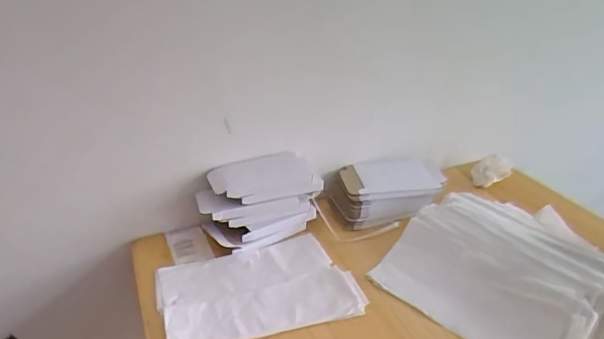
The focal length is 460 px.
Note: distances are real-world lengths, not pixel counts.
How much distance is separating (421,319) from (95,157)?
0.525 m

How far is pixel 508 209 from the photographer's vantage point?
0.714 m

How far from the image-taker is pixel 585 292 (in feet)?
1.787

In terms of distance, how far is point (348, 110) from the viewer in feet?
2.619

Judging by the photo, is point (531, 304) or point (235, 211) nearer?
point (531, 304)

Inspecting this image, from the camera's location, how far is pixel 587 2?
0.768 meters

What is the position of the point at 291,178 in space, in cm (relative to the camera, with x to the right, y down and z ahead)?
(-1.7, 1.4, 73.4)

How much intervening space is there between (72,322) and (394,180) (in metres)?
0.596

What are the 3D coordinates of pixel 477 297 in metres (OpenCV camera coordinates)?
(0.225, 0.165, 0.595)

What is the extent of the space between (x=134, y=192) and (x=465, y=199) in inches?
20.62

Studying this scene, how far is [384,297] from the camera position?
631 millimetres

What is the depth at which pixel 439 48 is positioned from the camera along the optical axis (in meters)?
0.600

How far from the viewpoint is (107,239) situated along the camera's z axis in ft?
2.396

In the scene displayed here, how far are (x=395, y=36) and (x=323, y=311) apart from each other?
0.364m

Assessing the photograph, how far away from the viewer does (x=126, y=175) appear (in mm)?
721

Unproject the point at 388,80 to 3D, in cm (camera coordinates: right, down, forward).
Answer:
(13.1, -13.4, 69.9)

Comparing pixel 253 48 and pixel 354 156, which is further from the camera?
pixel 354 156

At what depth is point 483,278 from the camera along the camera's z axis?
60.9 centimetres

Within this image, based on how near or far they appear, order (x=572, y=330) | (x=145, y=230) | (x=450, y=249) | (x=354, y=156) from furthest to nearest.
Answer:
(x=354, y=156) → (x=145, y=230) → (x=450, y=249) → (x=572, y=330)

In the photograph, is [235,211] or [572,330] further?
[235,211]

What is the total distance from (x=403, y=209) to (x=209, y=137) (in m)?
0.337

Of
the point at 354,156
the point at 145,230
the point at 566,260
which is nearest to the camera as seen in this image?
the point at 566,260

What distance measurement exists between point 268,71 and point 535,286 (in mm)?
498
